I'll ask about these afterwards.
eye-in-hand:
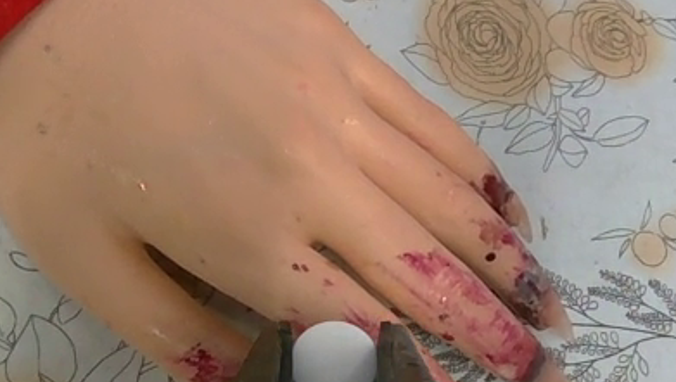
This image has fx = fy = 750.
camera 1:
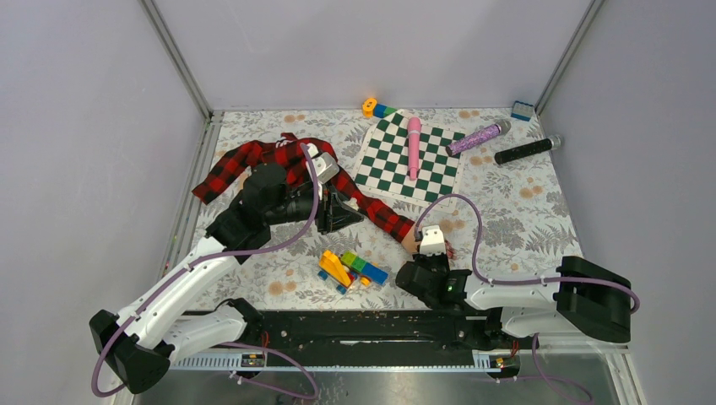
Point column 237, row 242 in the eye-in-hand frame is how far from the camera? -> Maybe 0.153 m.
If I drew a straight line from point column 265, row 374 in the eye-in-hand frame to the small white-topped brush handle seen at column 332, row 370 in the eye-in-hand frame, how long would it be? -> Roughly 0.018 m.
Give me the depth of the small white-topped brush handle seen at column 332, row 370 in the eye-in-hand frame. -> 0.127 m.
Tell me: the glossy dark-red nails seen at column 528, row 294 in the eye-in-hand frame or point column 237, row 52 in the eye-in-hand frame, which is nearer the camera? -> It looks like point column 237, row 52 in the eye-in-hand frame is nearer.
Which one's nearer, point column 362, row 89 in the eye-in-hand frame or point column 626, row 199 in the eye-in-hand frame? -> Point column 362, row 89 in the eye-in-hand frame is the nearer one.
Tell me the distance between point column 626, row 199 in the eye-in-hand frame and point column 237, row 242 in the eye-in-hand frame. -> ~0.125 m
